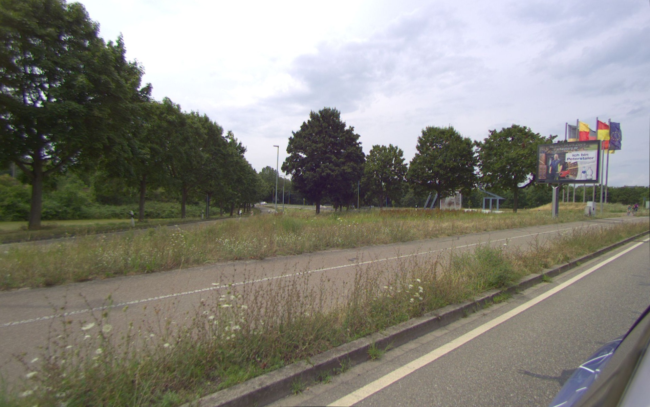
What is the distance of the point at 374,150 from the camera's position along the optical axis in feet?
199

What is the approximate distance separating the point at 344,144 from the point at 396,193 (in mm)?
17269

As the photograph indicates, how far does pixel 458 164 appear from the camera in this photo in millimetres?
49931

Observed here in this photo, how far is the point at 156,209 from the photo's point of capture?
66.9 m

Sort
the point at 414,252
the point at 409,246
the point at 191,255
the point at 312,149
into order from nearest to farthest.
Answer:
the point at 191,255
the point at 414,252
the point at 409,246
the point at 312,149

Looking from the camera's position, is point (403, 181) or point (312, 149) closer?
point (312, 149)

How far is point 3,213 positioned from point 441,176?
59498 millimetres

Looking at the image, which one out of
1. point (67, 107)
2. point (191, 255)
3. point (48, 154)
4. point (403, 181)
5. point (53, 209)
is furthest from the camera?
point (403, 181)

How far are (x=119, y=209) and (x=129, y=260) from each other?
63.2 meters

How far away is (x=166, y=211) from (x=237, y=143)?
23169 millimetres

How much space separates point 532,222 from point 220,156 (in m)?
32.2

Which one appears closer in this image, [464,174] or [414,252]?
[414,252]

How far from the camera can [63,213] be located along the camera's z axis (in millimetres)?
49532

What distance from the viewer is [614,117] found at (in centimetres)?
7555

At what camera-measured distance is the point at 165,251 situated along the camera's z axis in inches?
250

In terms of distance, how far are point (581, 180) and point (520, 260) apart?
21.1 meters

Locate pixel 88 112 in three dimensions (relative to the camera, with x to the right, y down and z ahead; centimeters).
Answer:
(-1136, -410, 1646)

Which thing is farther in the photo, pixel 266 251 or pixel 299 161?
pixel 299 161

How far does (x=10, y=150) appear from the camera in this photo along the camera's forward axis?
16.1m

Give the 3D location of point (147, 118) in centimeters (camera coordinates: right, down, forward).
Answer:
(-1125, -505, 2187)

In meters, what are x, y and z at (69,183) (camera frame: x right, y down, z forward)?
(-39.28, -2.38, 52.54)

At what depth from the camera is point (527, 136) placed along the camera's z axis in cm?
4764

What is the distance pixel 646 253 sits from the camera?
10148mm
